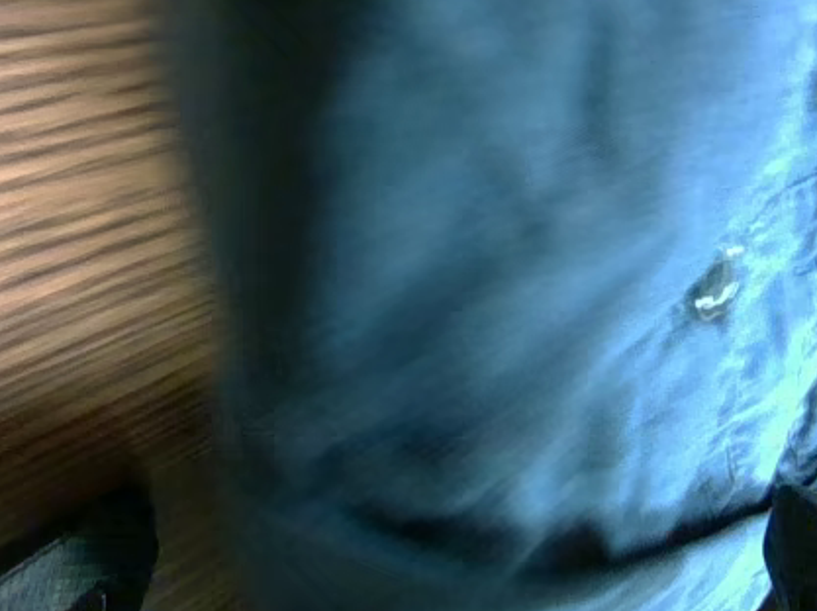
<question>Lateral offset, tool tip to the blue fabric at (508, 120) (centimetres)?</question>
<answer>0.6 cm right</answer>
<question>Quick check: fingertips to the blue fabric at (508, 120), along the approach axis, how far (centimetres)?</question>
<answer>0.8 cm</answer>
<question>Please tell me how far I should go up or down in the gripper frame to center on the blue fabric at (508, 120). (in centimetres)</question>
<answer>5.7 cm up</answer>
